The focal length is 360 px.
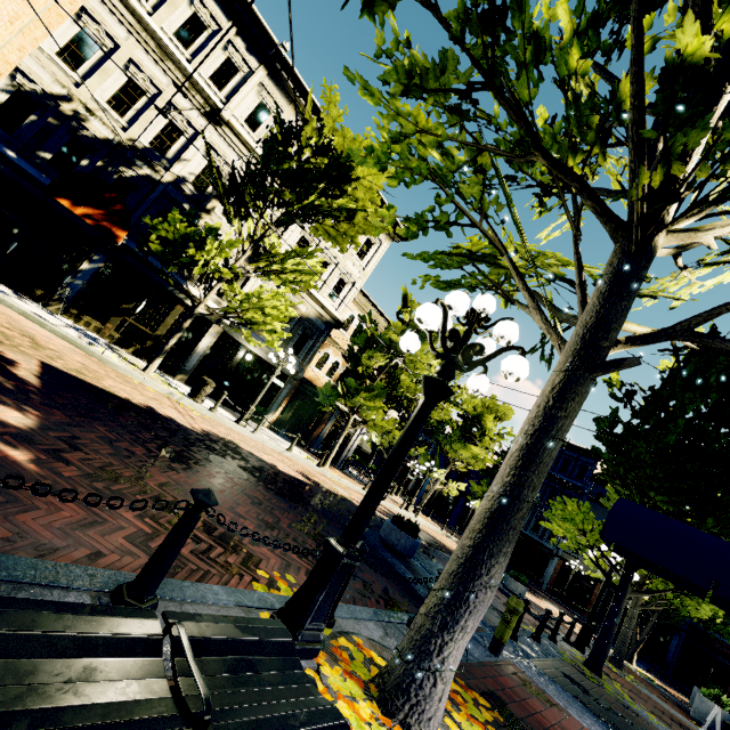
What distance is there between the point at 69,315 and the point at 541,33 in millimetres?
16344

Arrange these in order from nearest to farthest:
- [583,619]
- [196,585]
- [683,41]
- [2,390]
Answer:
[683,41], [196,585], [2,390], [583,619]

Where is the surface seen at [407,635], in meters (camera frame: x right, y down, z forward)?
(0.38, 2.42, 3.25)

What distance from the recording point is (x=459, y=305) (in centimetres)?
339

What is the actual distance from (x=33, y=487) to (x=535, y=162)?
4870 millimetres

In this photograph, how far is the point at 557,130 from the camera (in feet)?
11.0

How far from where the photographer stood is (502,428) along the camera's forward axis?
26.1 m

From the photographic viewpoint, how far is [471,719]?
3.64 m

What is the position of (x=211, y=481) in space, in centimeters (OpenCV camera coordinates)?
(-266, 203, 632)

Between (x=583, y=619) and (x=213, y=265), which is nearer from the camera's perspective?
(x=213, y=265)

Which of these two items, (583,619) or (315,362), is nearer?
(315,362)

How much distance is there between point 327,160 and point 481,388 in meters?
10.6

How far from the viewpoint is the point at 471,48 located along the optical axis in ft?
11.2

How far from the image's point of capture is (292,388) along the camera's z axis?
814 inches

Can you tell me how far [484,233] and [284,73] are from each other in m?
17.1

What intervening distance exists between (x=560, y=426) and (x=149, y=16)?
1905cm

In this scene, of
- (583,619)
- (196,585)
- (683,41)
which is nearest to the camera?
(683,41)

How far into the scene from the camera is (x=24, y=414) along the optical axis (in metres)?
4.49

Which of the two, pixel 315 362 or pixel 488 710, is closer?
pixel 488 710

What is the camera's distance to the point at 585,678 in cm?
878

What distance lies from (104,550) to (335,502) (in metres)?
9.40

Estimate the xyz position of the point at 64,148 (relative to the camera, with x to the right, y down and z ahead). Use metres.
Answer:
(-10.34, -7.43, 12.55)

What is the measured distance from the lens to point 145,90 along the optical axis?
13.6m
